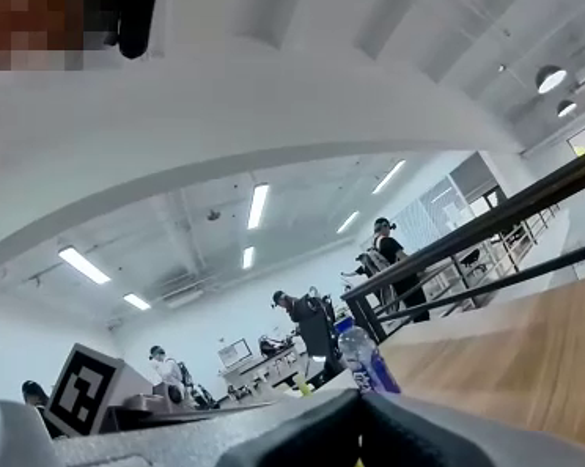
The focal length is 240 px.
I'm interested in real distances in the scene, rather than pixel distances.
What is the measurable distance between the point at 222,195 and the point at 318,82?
2664 millimetres

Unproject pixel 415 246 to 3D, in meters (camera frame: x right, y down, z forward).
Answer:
(3.062, 0.251, 5.405)

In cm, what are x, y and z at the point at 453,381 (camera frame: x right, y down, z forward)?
(29.1, 27.4, 31.8)

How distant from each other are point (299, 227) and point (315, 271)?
3.853 feet

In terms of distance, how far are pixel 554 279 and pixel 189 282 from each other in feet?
23.120

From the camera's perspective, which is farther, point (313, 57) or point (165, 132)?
point (313, 57)

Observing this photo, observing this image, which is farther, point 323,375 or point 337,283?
point 337,283

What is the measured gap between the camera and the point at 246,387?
4.608 meters

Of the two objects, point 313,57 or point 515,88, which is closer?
point 313,57

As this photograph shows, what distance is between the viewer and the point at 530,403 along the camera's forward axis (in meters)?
0.153

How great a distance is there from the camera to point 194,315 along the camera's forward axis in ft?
16.738

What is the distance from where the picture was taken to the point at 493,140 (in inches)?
140.66

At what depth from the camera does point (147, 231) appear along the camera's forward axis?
152.68 inches

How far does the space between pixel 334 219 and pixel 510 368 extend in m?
5.920

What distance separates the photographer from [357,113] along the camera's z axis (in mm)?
2319

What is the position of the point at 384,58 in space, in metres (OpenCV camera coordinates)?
(1.192, -2.646, 3.032)

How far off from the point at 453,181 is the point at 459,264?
145.17 inches

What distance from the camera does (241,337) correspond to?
5005mm

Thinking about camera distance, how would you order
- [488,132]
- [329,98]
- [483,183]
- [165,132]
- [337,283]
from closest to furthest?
[165,132]
[329,98]
[488,132]
[483,183]
[337,283]

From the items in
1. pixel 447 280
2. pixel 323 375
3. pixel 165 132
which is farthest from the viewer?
pixel 447 280

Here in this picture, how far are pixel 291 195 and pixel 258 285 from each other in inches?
85.79

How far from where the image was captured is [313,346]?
1.711 metres

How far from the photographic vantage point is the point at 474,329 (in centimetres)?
46.1
